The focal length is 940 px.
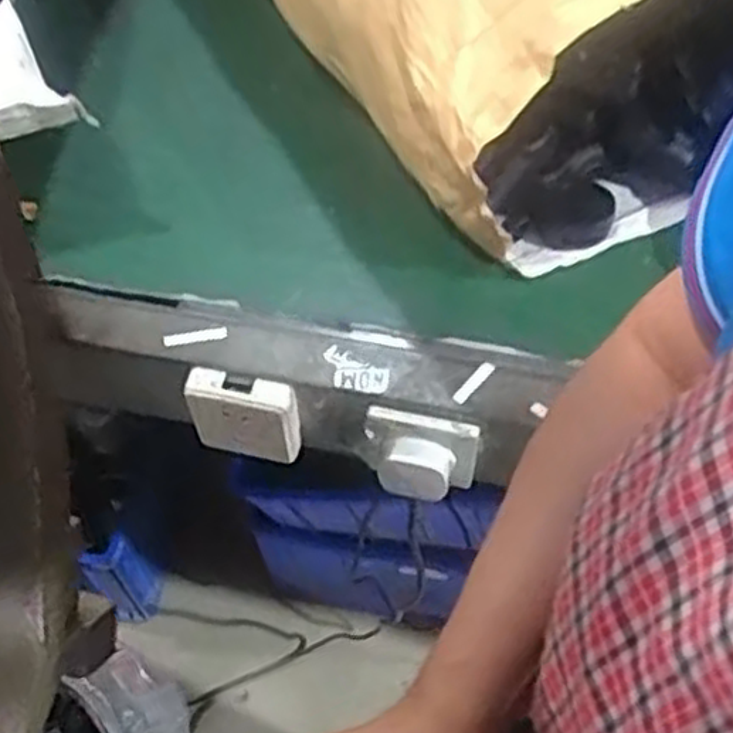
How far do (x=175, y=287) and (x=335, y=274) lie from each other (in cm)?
13.6

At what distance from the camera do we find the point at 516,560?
39.2 cm

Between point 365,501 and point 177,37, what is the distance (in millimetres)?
524

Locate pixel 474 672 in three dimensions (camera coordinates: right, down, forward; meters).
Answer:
(0.042, 0.120, 0.355)

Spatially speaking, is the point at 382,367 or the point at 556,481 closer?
the point at 556,481

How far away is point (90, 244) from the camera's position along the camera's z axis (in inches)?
32.19

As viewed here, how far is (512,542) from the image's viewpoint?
0.400 metres

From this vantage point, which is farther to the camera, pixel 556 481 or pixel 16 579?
pixel 556 481

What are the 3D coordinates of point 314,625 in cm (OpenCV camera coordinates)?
(-8.3, 40.5, 140.5)

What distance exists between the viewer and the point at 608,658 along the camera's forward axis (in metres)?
0.274

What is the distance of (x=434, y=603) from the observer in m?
1.295

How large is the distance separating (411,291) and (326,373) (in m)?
0.121

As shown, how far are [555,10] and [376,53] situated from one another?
14.8 cm

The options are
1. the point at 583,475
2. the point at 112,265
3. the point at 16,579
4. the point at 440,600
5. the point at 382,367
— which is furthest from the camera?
the point at 440,600

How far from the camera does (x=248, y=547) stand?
1433 mm

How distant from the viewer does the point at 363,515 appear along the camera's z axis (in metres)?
1.113

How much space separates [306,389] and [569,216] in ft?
0.890

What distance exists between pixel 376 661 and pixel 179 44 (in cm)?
89.5

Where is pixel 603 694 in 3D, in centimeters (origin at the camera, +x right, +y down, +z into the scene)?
(7.1, 10.0, 27.6)

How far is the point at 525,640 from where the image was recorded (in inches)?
14.58

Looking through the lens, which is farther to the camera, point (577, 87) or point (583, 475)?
point (577, 87)

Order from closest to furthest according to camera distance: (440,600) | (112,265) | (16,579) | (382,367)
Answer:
(16,579), (382,367), (112,265), (440,600)

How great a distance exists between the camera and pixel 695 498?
25.4 centimetres
